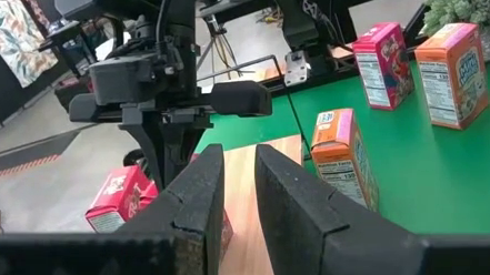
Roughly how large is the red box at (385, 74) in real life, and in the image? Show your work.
Actual span ≈ 13.5 cm
Edges: (373, 25), (394, 107)
Apparent span = √((394 − 373)² + (107 − 25)²) = 85 px
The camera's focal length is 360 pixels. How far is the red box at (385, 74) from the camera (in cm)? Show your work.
Distance from the camera = focal length × actual span / apparent span = 360 × 13.5 / 85 = 57.2 cm
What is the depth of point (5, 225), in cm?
276.5
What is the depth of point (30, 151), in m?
4.03
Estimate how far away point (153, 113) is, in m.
0.33
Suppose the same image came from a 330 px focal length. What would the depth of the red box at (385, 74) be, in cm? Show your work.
Distance from the camera = focal length × actual span / apparent span = 330 × 13.5 / 85 = 52.4 cm
